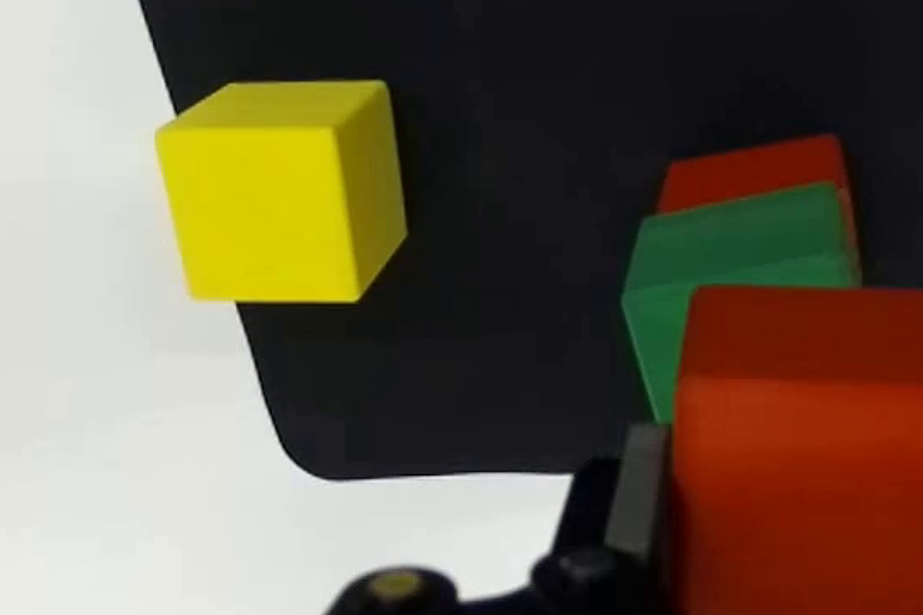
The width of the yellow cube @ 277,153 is 6.2 centimetres.
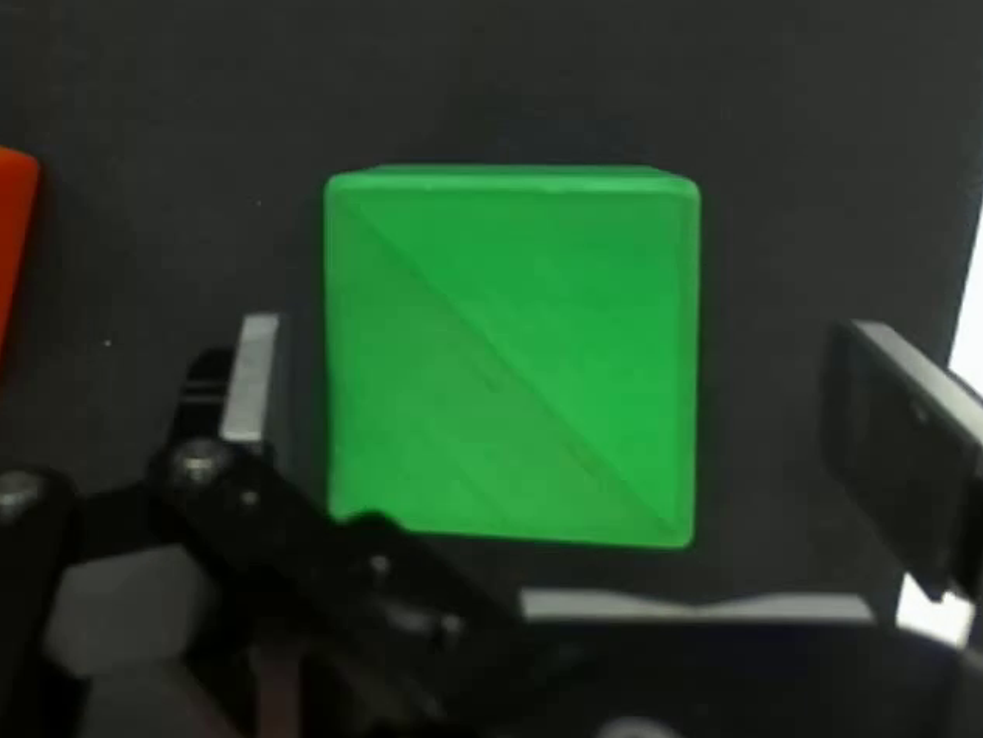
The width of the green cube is 5.1 centimetres.
